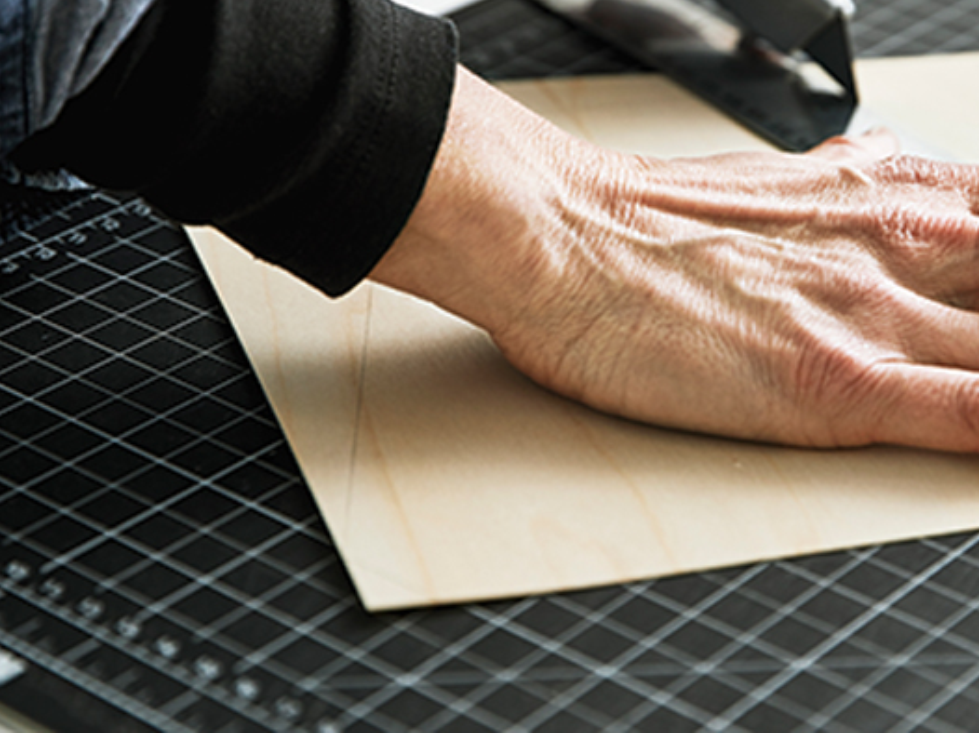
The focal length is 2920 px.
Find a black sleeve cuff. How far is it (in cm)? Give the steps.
Position in the image: (268, 114)
Opposite edges: (26, 142), (447, 114)
Span in the image = sqrt((447 - 26)^2 + (142 - 114)^2) = 422 px
Actual span: about 8.8 cm
Depth = focal length * actual span / span in the image = 2920 * 8.8 / 422 = 60.9 cm
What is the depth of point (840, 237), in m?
0.656
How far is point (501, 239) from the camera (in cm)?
63.0
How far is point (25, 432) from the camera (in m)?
0.634
